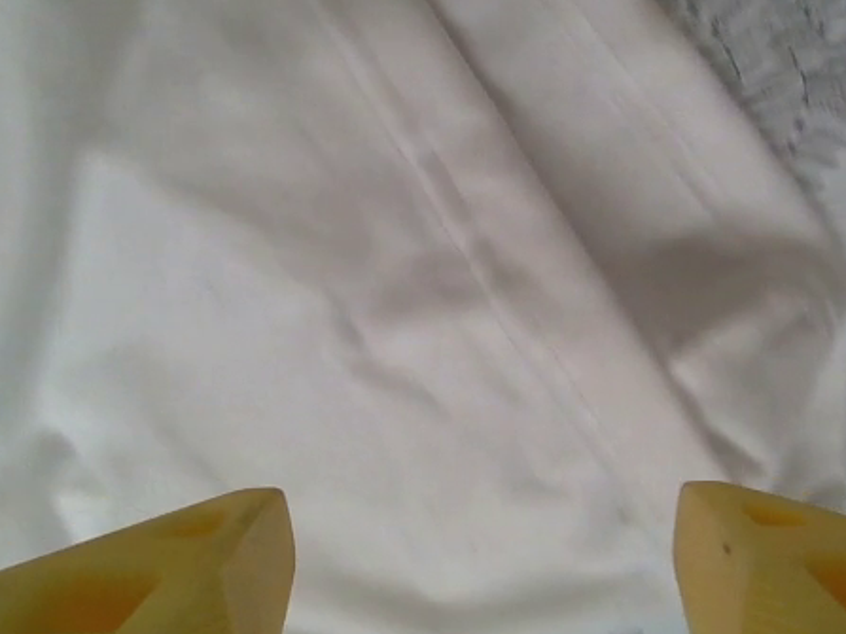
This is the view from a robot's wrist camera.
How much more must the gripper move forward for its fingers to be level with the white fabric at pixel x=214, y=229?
approximately 3 in

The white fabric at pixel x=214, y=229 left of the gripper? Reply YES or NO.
YES

